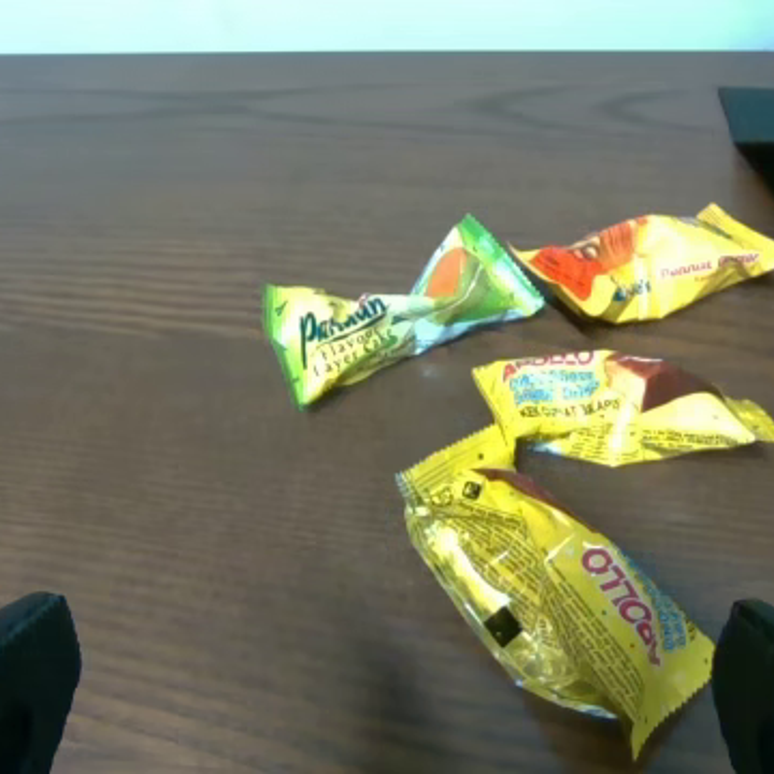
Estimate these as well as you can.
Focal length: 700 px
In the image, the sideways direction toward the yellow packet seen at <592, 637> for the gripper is right.
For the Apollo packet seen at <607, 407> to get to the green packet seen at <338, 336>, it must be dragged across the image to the left.
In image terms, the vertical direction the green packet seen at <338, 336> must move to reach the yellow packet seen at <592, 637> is down.
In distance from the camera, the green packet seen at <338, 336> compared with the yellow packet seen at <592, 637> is farther.
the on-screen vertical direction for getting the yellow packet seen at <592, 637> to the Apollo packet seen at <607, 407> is up
